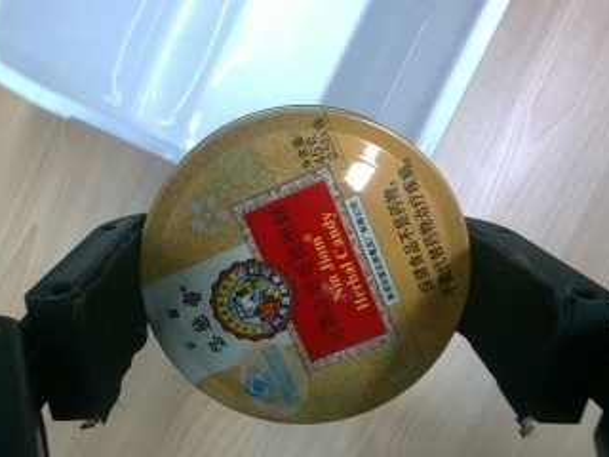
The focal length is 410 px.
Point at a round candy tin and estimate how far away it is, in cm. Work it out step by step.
Pixel: (307, 271)
Endpoints: (141, 264), (469, 264)
Size in the image = 469 - 141 = 328 px
True size ≈ 6.8 cm
Distance = focal length · true size / size in the image = 410 · 6.8 / 328 = 8.5 cm
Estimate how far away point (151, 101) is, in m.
0.28
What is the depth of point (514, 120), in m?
0.26
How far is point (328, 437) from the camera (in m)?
0.27
